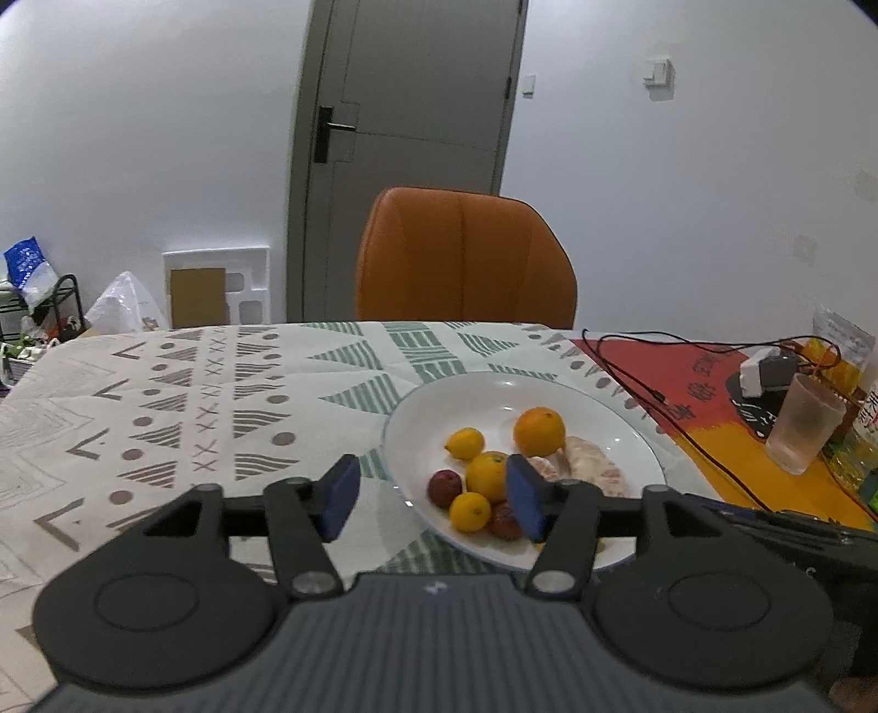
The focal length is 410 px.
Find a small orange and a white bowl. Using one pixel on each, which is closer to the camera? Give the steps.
Small orange: pixel (538, 431), depth ≈ 30.5 cm
White bowl: pixel (486, 402), depth ≈ 34.5 cm
Compare the depths: 30.5 < 34.5
Closer to the camera: small orange
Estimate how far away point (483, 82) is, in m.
1.42
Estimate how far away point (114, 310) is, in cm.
118.0
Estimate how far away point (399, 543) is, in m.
0.23
